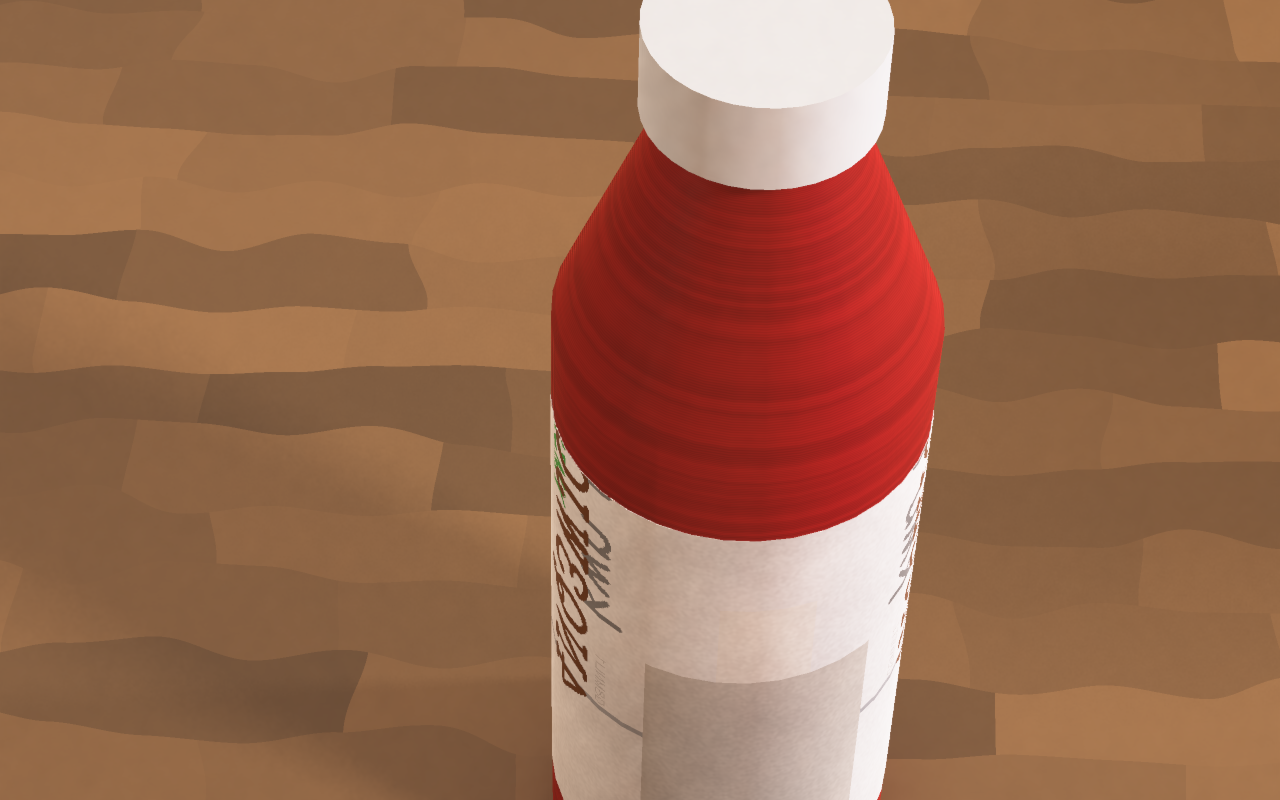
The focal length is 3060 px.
Operator: At what distance from the camera does the spot at (x=779, y=668) appear?
Robot: About 41.2 centimetres
Operator: Check: the bottle located at (x=740, y=420) nearer than 20 centimetres to camera?
Robot: No
Operator: Is it more than 38 centimetres from the camera to the spot at (x=1268, y=771)?
Robot: Yes
Operator: Camera distance of the spot at (x=703, y=39)?
Robot: About 35.7 centimetres
Operator: Give the depth of the spot at (x=1079, y=474) relative to the camera.
Robot: About 52.7 centimetres
Operator: Compare the depth of the spot at (x=810, y=259) and the spot at (x=119, y=473); which is closer to the camera?
Robot: The spot at (x=810, y=259)
Operator: What's the depth to the spot at (x=618, y=297)?
Robot: About 37.8 centimetres
